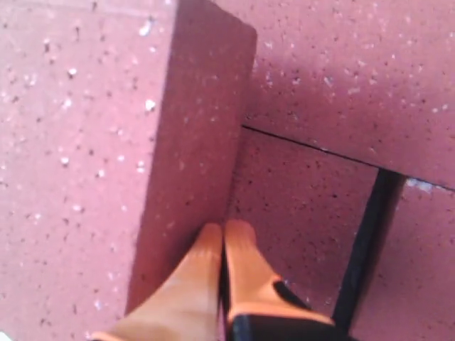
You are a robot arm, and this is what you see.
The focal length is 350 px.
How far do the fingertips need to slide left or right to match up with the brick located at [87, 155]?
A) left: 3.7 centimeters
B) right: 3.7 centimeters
A

